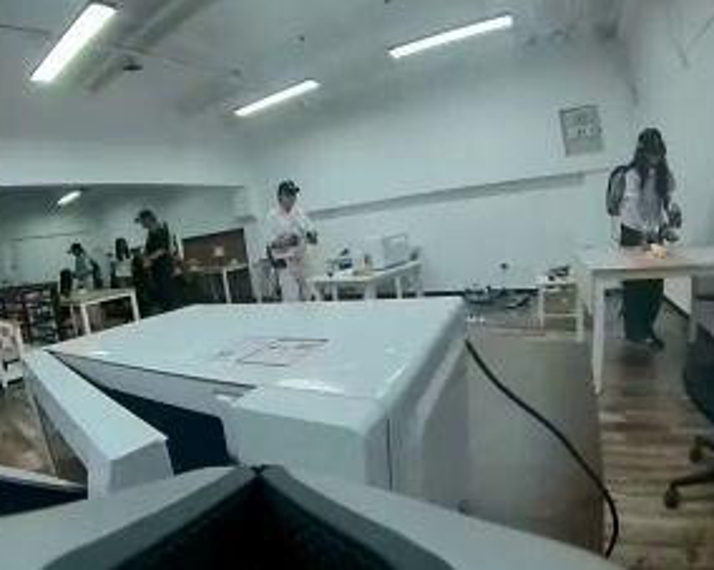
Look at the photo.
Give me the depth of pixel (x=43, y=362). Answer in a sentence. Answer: By my estimate, pixel (x=43, y=362) is 1.0 feet from the camera.
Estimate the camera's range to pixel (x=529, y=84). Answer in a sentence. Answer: Relative to the camera, pixel (x=529, y=84) sits at a depth of 14.2 feet.
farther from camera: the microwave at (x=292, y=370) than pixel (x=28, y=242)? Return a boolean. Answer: false
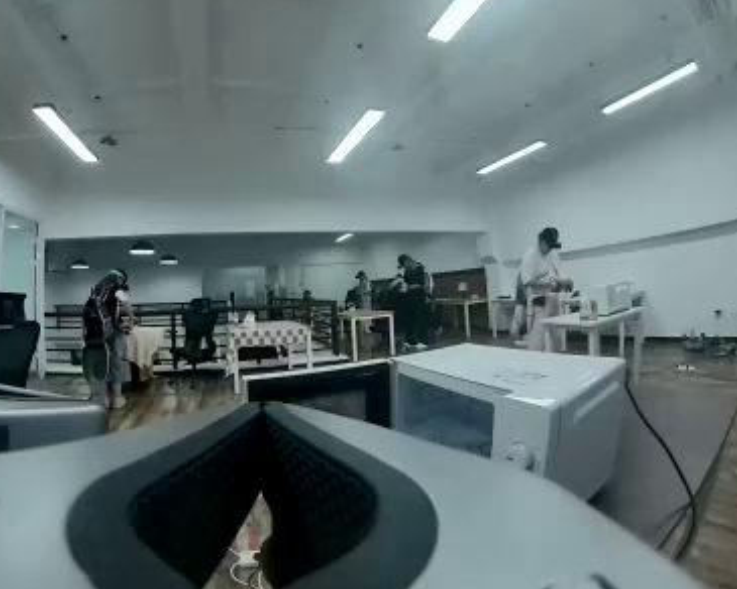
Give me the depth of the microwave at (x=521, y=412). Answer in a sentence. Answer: By my estimate, the microwave at (x=521, y=412) is 1.4 feet from the camera.
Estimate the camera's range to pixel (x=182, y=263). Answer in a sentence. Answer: Relative to the camera, pixel (x=182, y=263) sits at a depth of 15.0 feet.
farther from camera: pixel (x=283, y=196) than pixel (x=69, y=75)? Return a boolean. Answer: true
